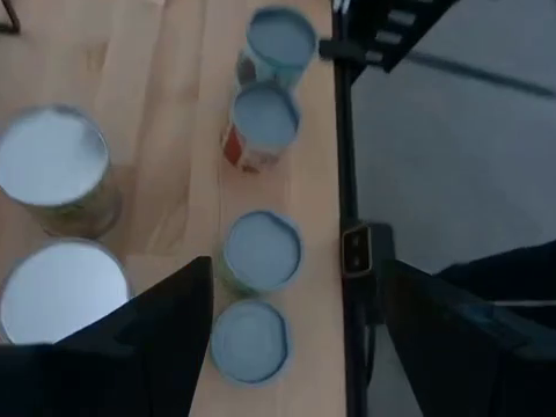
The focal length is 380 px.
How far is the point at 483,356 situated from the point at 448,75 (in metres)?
1.899

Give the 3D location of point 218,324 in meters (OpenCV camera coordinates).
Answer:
(-0.045, 0.088, 0.280)

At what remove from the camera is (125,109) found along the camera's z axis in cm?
34.5

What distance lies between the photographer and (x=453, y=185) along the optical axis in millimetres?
1509

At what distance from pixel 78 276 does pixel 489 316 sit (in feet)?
0.673

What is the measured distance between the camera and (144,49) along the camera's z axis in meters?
0.370

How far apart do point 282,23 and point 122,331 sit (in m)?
0.325

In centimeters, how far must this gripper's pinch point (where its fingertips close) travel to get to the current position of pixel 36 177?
18.8

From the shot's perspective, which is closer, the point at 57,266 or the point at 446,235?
the point at 57,266

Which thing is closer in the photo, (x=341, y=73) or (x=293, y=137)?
(x=293, y=137)

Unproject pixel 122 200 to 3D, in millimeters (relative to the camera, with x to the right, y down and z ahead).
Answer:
(-134, -6, 319)

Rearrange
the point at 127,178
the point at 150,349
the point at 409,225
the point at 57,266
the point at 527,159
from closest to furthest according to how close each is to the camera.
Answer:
the point at 150,349 → the point at 57,266 → the point at 127,178 → the point at 409,225 → the point at 527,159

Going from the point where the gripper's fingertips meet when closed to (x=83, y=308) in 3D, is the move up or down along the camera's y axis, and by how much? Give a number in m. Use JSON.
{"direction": "down", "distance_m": 0.036}

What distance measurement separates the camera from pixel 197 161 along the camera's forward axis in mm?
350

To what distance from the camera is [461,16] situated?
1.867 m

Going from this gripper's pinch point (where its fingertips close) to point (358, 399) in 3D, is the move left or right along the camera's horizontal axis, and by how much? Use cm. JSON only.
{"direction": "right", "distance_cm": 6.3}

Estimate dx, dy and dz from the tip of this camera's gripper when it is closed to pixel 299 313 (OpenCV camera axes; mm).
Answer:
(12, 74, 225)

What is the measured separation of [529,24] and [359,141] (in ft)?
4.534

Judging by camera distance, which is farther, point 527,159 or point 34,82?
point 527,159

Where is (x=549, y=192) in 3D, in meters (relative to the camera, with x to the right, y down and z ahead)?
(1.189, -0.068, 1.661)

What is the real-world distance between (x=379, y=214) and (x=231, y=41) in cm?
106.3

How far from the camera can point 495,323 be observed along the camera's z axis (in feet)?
0.222

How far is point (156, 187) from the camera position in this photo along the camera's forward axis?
1.087 ft

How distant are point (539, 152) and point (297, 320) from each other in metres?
1.849

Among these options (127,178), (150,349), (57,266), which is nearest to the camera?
(150,349)

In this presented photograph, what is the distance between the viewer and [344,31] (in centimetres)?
45.5

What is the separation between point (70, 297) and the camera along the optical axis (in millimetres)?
203
